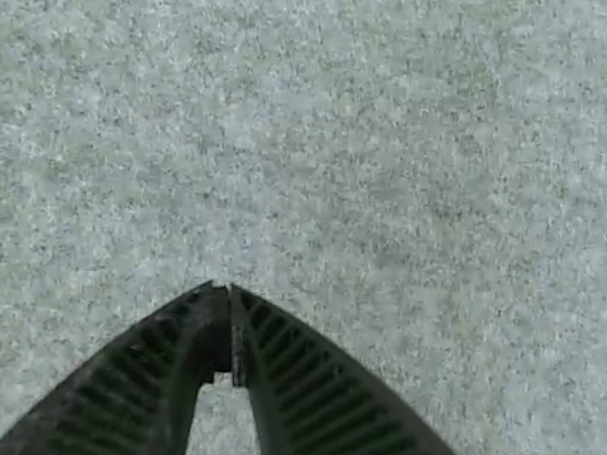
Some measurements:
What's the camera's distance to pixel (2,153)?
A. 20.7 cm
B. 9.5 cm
A.
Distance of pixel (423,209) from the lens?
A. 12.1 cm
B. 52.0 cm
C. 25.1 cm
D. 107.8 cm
C.
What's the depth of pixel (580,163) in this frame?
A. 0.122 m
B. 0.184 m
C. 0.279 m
C.
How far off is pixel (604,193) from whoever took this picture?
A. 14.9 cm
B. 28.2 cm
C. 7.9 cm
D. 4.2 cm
B.
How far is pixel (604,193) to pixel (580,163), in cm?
1.7 cm
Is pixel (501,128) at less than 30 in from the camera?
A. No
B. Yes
B.
